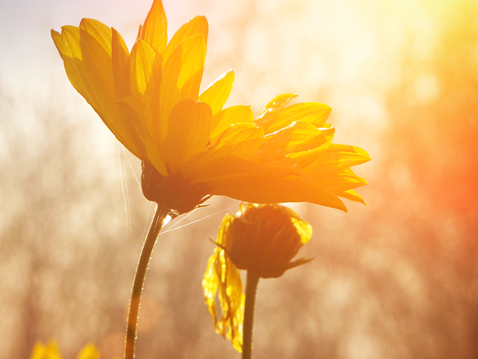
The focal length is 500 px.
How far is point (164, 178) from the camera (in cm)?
10.9
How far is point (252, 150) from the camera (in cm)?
10.0
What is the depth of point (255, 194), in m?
0.106
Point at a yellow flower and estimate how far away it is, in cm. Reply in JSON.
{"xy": [254, 254], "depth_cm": 12.6}
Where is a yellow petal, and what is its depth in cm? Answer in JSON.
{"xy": [225, 292], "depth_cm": 13.7}
